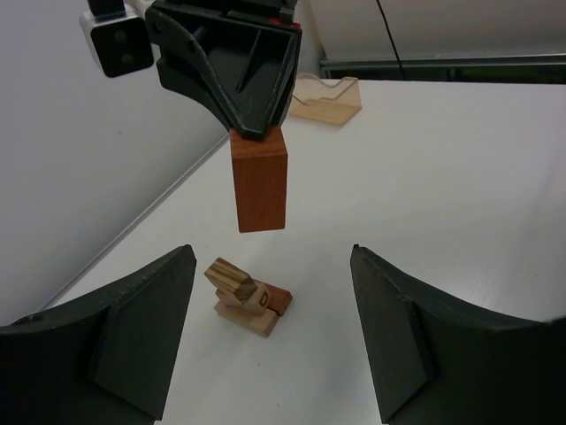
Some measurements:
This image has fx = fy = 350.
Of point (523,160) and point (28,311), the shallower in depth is point (523,160).
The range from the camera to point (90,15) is twenty-four centimetres.
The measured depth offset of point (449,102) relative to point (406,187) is eleven centimetres.
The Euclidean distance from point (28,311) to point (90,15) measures sixty-one centimetres.
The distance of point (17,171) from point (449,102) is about seventy-seven centimetres.
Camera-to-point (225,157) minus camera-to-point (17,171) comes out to eighteen centimetres.
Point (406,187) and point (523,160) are sixteen centimetres apart.
